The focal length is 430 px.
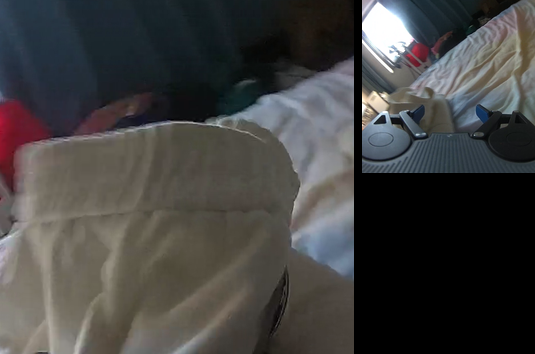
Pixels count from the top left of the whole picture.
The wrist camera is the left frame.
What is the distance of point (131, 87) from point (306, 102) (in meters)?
1.096

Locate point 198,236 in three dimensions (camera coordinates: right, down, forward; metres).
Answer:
(0.007, 0.019, 0.138)

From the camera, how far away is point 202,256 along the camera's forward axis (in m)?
0.137

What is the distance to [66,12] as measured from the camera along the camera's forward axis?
1.411 m

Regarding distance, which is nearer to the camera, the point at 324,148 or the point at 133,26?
the point at 324,148

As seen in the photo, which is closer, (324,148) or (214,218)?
(214,218)

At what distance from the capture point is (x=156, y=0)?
1.513 meters

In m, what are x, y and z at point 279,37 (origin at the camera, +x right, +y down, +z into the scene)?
(0.409, -0.569, 1.613)

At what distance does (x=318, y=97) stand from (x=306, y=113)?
0.056 m

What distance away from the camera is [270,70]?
120.9 centimetres

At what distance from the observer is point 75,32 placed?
1.431 metres

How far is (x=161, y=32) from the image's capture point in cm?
153.2

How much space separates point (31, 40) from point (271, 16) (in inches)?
36.08

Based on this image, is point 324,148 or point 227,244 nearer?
point 227,244

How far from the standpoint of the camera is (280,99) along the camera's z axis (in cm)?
55.7

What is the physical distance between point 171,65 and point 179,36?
0.119 metres

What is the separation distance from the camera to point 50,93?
1.418 metres

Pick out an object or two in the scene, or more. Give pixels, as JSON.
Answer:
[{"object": "elastic waistband", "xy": [152, 172]}]
